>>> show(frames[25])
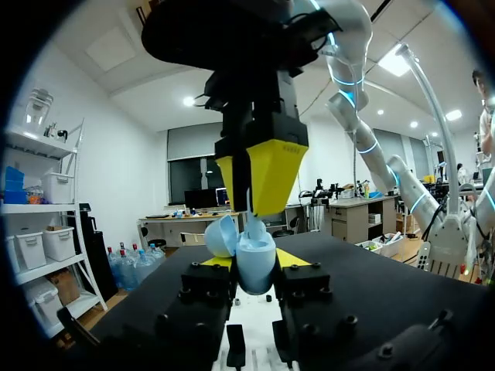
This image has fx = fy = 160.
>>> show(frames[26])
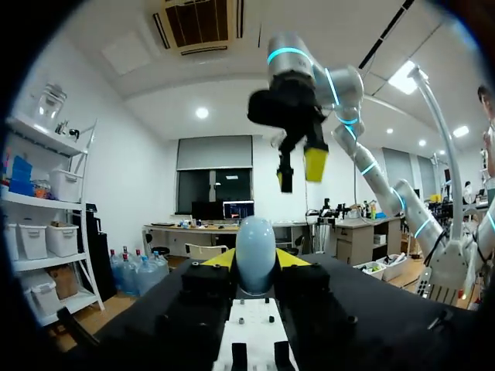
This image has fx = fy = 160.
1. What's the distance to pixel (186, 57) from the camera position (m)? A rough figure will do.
1.2 m
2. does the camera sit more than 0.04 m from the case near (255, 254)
Yes
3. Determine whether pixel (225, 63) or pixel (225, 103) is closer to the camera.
Pixel (225, 63)
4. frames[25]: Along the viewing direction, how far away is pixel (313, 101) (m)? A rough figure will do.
2.3 m
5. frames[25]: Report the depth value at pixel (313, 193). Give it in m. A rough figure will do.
2.2 m
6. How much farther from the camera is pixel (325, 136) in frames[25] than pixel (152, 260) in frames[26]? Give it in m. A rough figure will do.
1.6 m
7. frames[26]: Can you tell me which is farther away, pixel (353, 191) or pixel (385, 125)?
Pixel (353, 191)
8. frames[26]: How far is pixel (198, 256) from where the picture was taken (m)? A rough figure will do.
1.4 m
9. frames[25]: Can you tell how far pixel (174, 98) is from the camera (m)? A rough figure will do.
1.9 m
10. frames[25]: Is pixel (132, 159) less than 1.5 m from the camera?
No
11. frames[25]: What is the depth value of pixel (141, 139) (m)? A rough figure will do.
2.3 m
